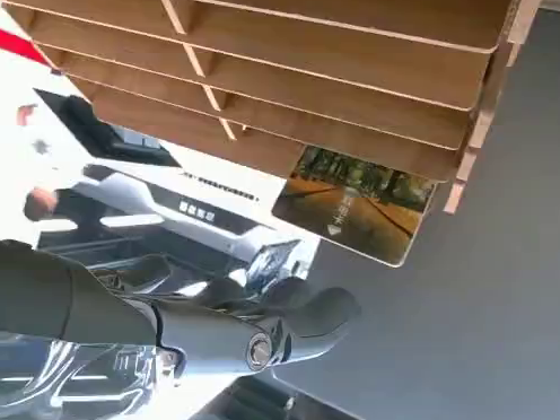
Q1. Roughly how long would you say the brown card is, in cm? Reply in plain English.
A1. Roughly 5.3 cm at its longest.

Q2. How far does the camera sit from the brown card, in cm? Reply in plain English.
A2. 19.2 cm, roughly.

Q3. How wide do my fingers need to spread to hold the brown card, in cm? Reply in plain English.
A3. I'd put it at 3.5 cm.

